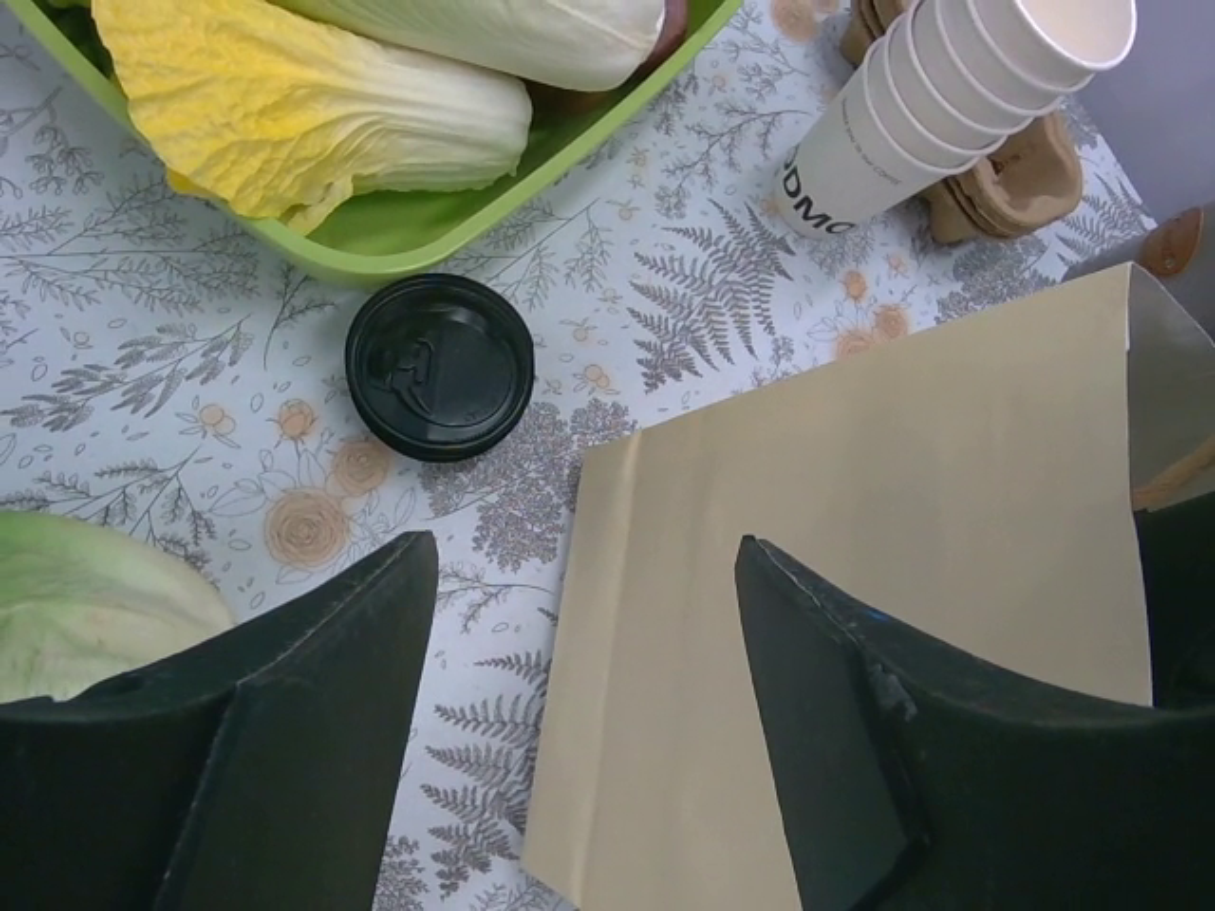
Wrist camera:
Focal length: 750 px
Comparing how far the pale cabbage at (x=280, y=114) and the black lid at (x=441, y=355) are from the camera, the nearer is the pale cabbage.
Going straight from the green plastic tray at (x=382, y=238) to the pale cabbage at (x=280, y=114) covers 115 mm.
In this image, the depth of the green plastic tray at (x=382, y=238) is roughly 405 mm.
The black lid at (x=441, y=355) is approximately 91 mm in width.
